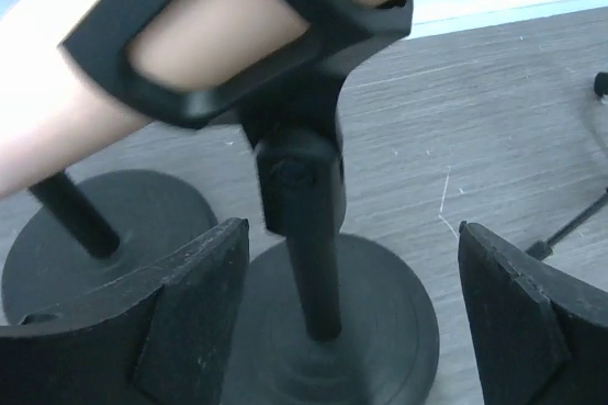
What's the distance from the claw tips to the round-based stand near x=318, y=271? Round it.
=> The Euclidean distance from the gripper fingertips to the round-based stand near x=318, y=271 is 1 inch.
